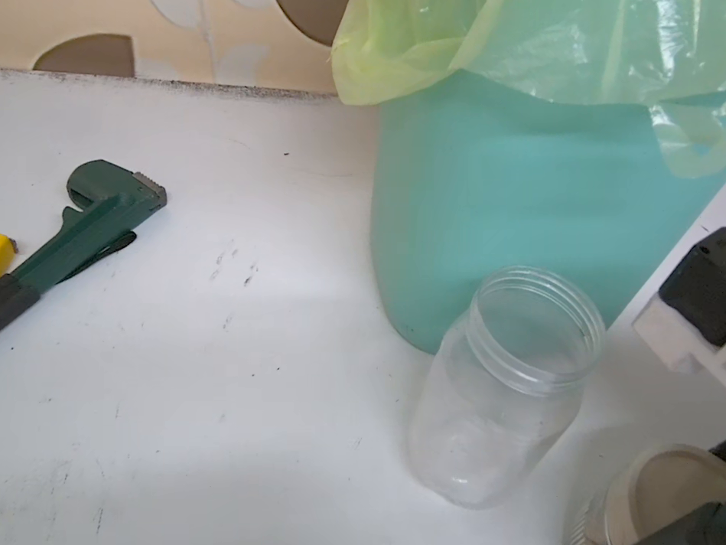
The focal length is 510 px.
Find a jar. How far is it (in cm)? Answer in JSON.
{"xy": [519, 352], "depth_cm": 23.3}
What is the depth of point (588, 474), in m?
0.328
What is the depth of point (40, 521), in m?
0.255
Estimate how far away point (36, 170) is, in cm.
41.4
